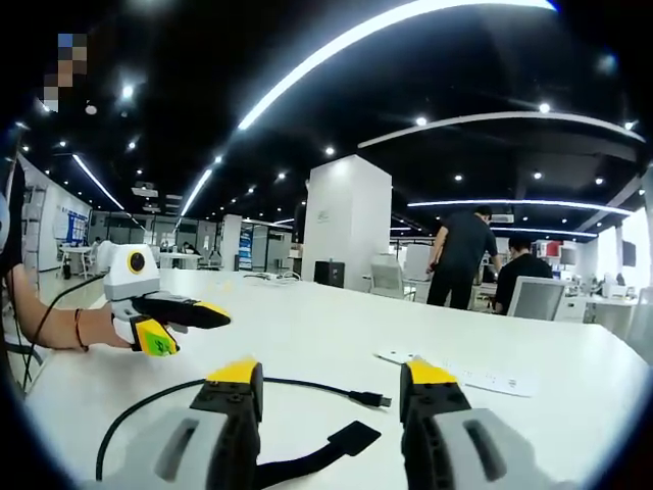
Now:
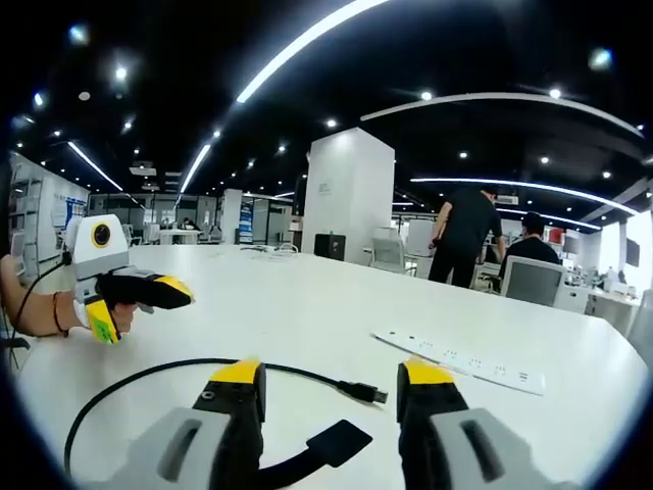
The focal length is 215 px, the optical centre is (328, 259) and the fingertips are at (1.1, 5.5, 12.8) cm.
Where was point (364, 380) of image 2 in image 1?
[370, 390]
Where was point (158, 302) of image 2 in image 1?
[197, 323]
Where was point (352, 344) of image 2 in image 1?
[357, 362]
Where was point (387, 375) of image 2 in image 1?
[388, 386]
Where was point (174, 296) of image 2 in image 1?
[214, 318]
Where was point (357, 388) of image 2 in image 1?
[365, 396]
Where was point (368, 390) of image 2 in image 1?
[375, 397]
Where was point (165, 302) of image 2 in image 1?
[204, 323]
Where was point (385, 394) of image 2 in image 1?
[389, 399]
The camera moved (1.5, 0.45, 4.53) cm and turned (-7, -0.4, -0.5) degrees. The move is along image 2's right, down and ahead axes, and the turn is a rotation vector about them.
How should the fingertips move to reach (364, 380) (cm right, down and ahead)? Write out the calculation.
In image 1: (370, 390)
Lens distortion: too large to triangulate
Depth ≈ 21.4 cm
Right of the camera ≈ 4.0 cm
Down from the camera ≈ 13.8 cm
Offset = (right, down, depth) - fingertips = (4.0, 13.8, 21.4) - (1.1, 5.5, 12.8) = (2.9, 8.3, 8.6) cm
Between the fingers? no
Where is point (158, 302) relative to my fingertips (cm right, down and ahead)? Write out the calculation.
In image 1: (197, 323)
Lens distortion: too large to triangulate
Depth ≈ 15.0 cm
Right of the camera ≈ -15.7 cm
Down from the camera ≈ 4.0 cm
Offset = (right, down, depth) - fingertips = (-15.7, 4.0, 15.0) - (1.1, 5.5, 12.8) = (-16.8, -1.5, 2.2) cm
Between the fingers? no
